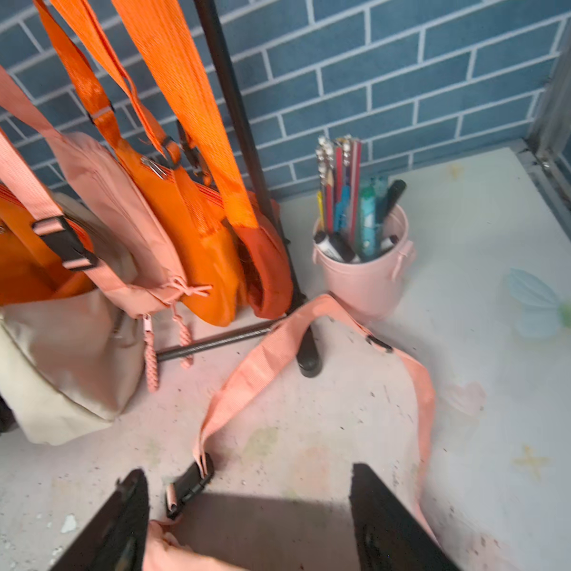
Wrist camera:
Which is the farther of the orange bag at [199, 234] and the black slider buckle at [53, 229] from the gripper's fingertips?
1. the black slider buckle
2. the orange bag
1
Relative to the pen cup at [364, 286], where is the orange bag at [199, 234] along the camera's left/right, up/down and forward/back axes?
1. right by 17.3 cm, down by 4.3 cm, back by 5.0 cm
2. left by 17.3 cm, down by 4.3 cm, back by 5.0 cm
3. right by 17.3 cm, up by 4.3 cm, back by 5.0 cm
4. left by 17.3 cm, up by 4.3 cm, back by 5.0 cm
4
